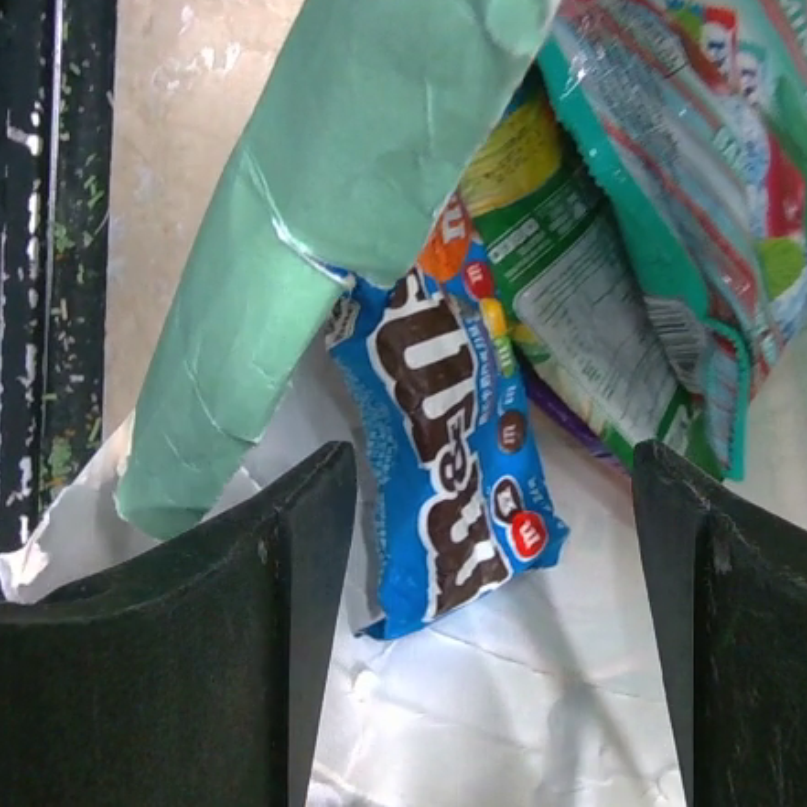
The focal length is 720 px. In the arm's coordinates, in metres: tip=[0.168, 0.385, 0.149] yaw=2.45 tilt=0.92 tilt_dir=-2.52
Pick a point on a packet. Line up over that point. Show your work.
Packet: pixel (419, 348)
Spot straight below the gripper: (474, 446)
Gap right in the picture ~ -0.013 m
Gap up in the picture ~ 0.022 m
Picture right, in the arm's axes = (cos(yaw), sin(yaw)) = (cos(2.45), sin(2.45)) = (-0.770, 0.638)
Picture up, in the arm's axes = (-sin(yaw), cos(yaw)) = (-0.638, -0.770)
Move = gap right * picture right + gap up * picture up = -0.013 * (-0.770, 0.638) + 0.022 * (-0.638, -0.770) = (-0.004, -0.025) m
Target = tip + move = (0.168, 0.385) + (-0.004, -0.025) = (0.164, 0.360) m
Length of the move = sqrt((-0.004)**2 + (-0.025)**2) = 0.025 m
Lined up before moving (within 0.02 m)? 0.025 >= 0.02, so no
